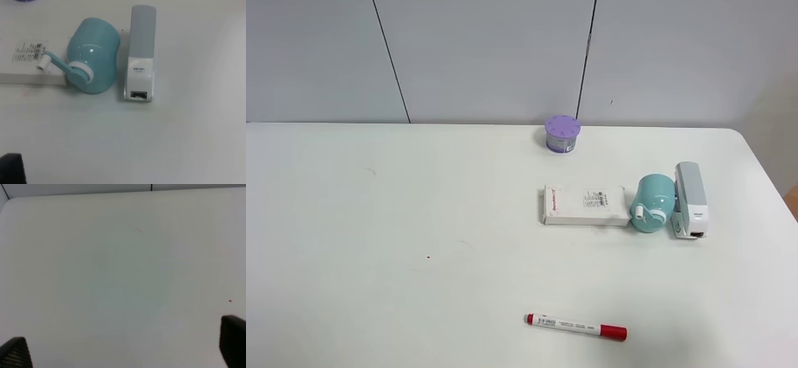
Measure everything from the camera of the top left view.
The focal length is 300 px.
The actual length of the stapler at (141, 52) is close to 14.3 cm.
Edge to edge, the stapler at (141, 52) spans 3.5 cm.
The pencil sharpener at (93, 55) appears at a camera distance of 38.7 cm.
